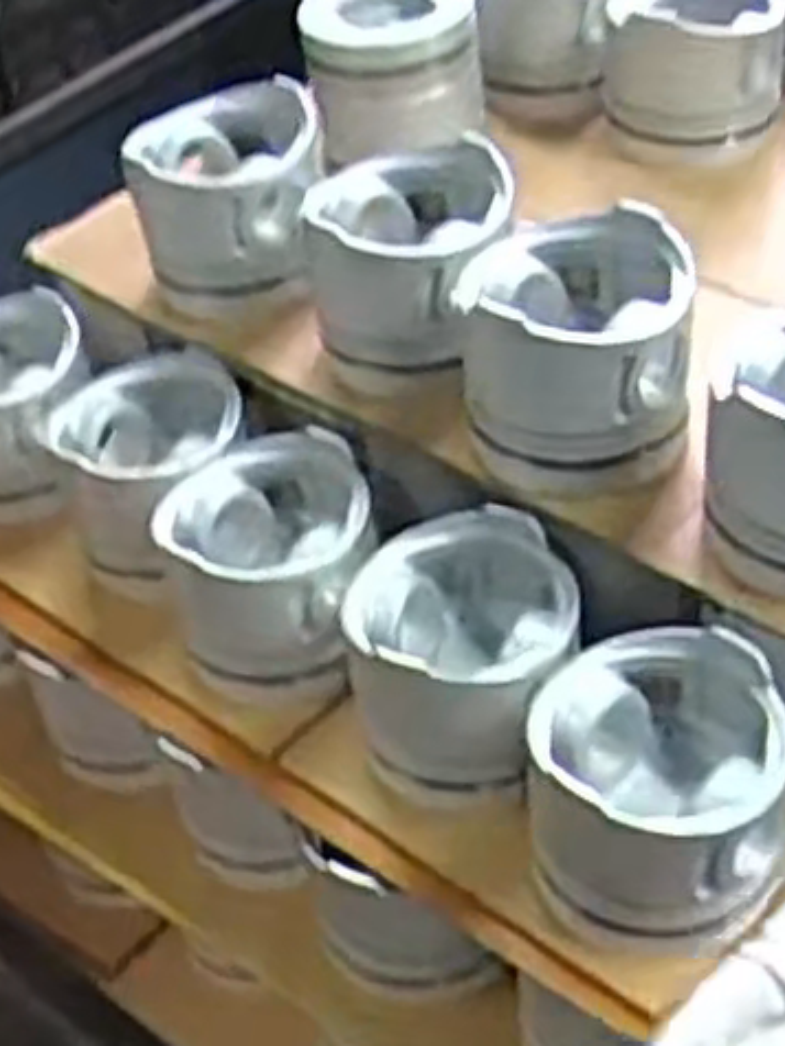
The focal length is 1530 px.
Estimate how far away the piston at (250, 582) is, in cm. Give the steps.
Opposite edges: (271, 433), (270, 705)
Actual span ~ 13.4 cm
Span in pixels = sqrt((271 - 270)**2 + (705 - 433)**2) = 272 px
Distance from the camera = focal length * actual span / span in pixels = 1530 * 13.4 / 272 = 75.4 cm
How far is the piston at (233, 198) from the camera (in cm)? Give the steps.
Opposite edges: (227, 88), (227, 318)
Actual span ~ 12.5 cm
Span in pixels = 318 - 88 = 230 px
Distance from the camera = focal length * actual span / span in pixels = 1530 * 12.5 / 230 = 83.2 cm
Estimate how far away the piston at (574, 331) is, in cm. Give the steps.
Opposite edges: (576, 215), (576, 497)
Actual span ~ 12.7 cm
Span in pixels = 497 - 215 = 282 px
Distance from the camera = focal length * actual span / span in pixels = 1530 * 12.7 / 282 = 68.9 cm
